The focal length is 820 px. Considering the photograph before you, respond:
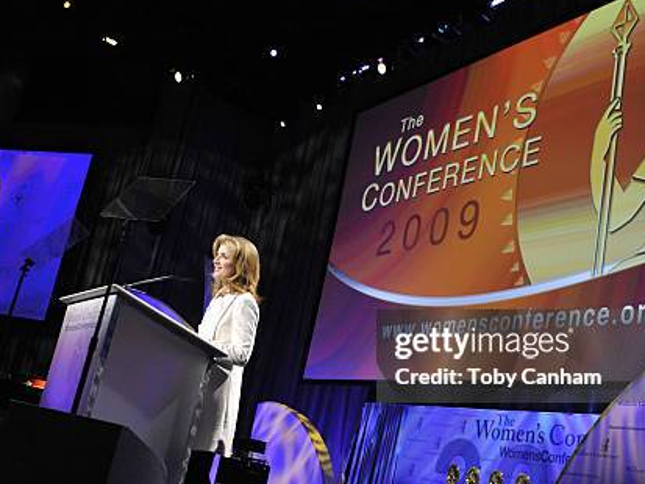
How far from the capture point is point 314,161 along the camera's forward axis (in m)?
8.54

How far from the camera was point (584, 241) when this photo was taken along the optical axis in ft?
16.4

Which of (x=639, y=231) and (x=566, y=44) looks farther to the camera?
(x=566, y=44)

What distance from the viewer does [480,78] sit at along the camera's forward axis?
6.39 m

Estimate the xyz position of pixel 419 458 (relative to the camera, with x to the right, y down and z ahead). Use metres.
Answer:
(0.76, 1.71, 6.49)

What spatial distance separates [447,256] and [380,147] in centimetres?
153

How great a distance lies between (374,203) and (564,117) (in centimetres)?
195

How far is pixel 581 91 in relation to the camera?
5401mm

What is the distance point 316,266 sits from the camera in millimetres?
7853

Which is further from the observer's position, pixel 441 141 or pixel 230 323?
pixel 441 141

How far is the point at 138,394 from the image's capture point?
2.33 m

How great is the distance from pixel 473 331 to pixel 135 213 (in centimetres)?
320

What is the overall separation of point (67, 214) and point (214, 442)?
7.01 meters

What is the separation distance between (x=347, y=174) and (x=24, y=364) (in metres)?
4.38

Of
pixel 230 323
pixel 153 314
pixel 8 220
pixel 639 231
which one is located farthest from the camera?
pixel 8 220

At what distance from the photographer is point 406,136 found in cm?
688

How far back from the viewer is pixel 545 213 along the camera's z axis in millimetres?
5320

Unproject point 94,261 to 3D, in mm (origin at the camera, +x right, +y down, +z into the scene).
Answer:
(-2562, 219, 9116)

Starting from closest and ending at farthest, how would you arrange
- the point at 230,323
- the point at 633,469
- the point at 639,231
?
the point at 633,469 < the point at 230,323 < the point at 639,231

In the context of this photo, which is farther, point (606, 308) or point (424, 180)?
point (424, 180)

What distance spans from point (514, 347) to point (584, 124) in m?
1.49

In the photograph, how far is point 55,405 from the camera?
258cm

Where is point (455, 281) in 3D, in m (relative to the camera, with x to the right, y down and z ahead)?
(0.94, 0.28, 5.85)
